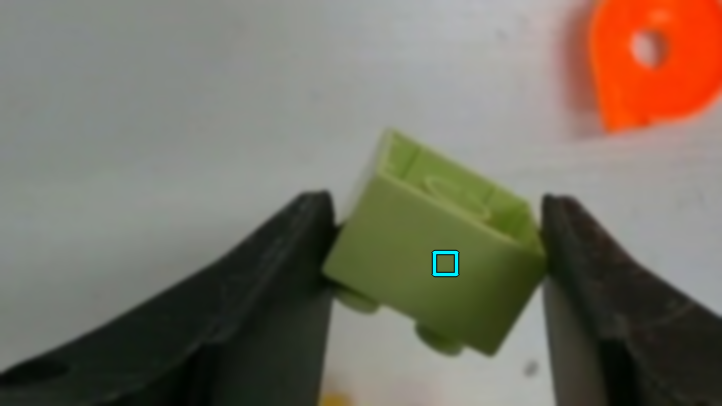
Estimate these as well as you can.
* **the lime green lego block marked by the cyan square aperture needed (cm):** 3.2
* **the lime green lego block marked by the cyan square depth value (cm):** 13.3
